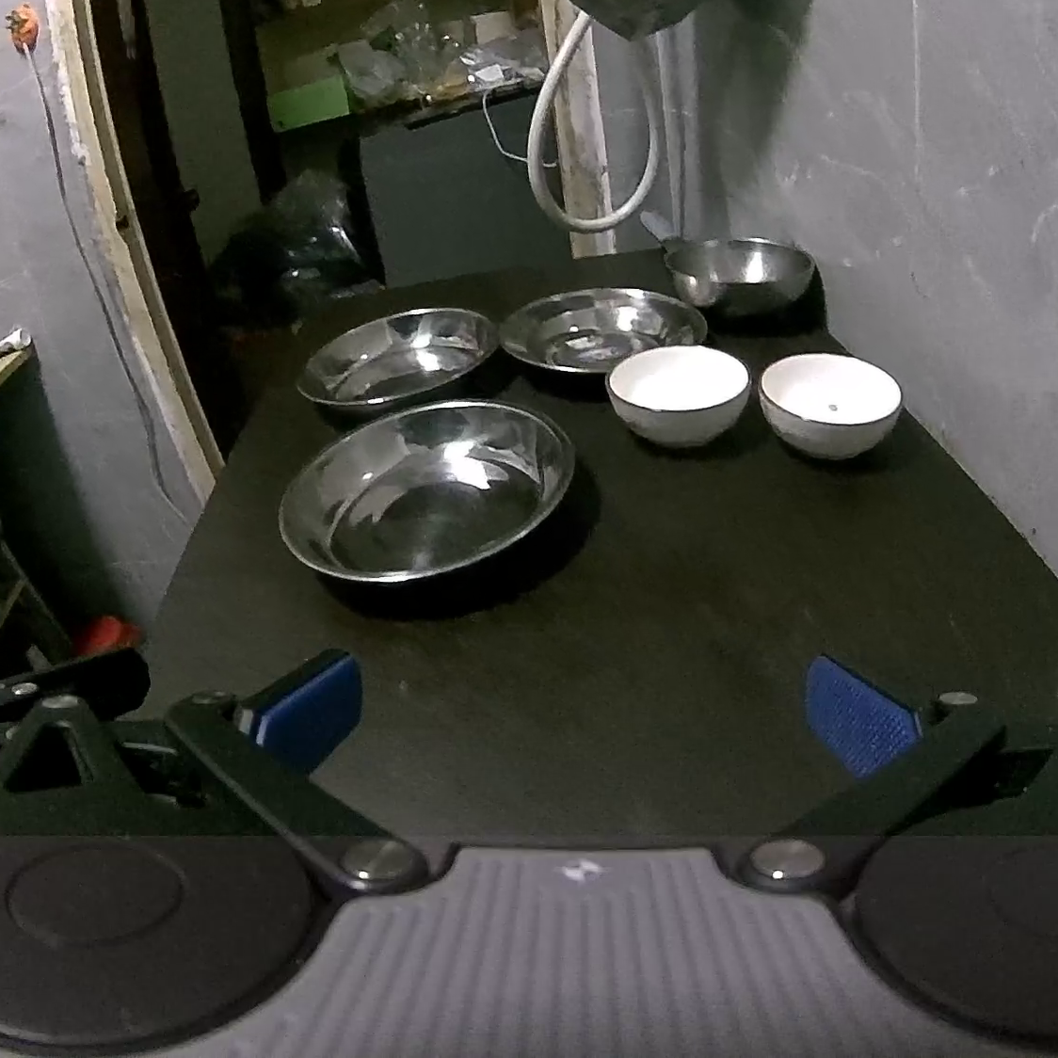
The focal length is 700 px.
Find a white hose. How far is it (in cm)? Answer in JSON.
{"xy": [614, 218], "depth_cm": 87.5}
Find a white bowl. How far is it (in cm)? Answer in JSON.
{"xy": [823, 426], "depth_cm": 36.5}
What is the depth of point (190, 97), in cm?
158.8
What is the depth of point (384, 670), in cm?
30.2
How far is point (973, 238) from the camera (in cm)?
33.2
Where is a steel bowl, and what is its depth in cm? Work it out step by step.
Position in the image: (425, 490)
Edge pixels: (282, 536), (571, 445)
Size in pixels = sqrt((571 - 282)^2 + (536 - 445)^2) = 303 px
Actual size ≈ 16.2 cm
Distance = focal length * actual size / size in pixels = 700 * 16.2 / 303 = 37.4 cm
